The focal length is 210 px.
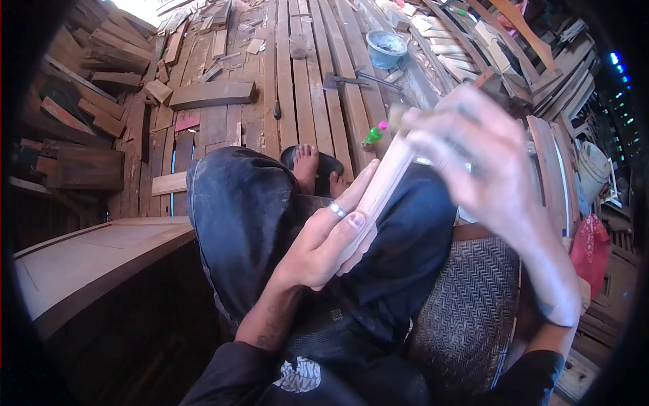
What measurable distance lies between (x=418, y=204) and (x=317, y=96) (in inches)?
34.82

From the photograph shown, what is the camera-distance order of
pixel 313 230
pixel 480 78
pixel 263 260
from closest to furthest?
pixel 313 230 → pixel 263 260 → pixel 480 78

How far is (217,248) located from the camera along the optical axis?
0.894 feet

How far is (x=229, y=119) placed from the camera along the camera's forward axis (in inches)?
40.64

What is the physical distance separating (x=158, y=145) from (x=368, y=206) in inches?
54.74

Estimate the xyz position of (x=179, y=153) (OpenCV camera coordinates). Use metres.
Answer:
(-0.890, -0.282, 0.973)

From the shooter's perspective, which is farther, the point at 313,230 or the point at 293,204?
the point at 293,204

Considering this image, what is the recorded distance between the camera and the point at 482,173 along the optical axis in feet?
0.382

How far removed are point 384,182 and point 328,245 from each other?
0.080m

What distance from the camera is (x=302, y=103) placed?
3.142 feet

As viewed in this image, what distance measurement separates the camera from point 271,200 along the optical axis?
28.5cm

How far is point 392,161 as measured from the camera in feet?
0.593

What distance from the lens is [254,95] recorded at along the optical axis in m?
1.059

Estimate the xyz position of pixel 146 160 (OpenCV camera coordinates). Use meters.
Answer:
(-1.158, -0.262, 0.919)

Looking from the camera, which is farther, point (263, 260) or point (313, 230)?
point (263, 260)

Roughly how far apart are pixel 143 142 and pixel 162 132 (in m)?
0.156

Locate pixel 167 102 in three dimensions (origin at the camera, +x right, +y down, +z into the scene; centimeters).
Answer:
(-107.4, -65.7, 94.3)

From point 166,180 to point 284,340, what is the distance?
112.3 cm

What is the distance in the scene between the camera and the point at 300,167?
74.7 cm

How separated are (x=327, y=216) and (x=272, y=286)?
0.415 feet

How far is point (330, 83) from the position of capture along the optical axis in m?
0.975

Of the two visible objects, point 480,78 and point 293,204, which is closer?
point 293,204

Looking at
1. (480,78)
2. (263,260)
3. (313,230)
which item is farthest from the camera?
(480,78)
